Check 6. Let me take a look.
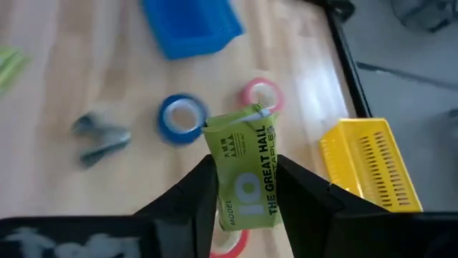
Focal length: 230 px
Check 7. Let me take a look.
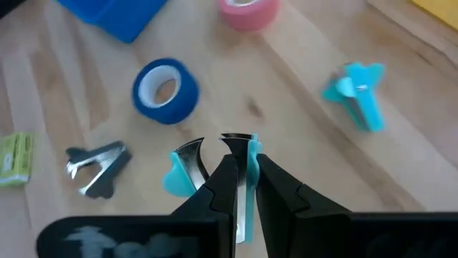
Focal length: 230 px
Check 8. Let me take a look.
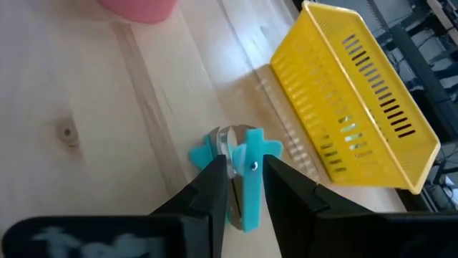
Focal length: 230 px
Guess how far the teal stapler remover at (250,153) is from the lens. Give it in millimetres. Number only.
110
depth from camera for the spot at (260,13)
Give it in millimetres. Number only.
244
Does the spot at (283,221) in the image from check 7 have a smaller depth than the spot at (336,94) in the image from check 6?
yep
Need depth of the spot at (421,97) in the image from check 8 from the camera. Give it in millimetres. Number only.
1862
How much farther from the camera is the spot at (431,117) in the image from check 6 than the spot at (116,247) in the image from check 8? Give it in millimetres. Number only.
2039
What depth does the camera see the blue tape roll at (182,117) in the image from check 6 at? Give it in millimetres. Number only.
306
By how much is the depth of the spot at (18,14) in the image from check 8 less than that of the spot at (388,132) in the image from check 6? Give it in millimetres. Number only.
257
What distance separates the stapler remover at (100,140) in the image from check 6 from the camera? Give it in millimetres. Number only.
256
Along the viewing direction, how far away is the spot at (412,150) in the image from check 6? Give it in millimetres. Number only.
1811
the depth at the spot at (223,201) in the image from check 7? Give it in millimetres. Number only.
64
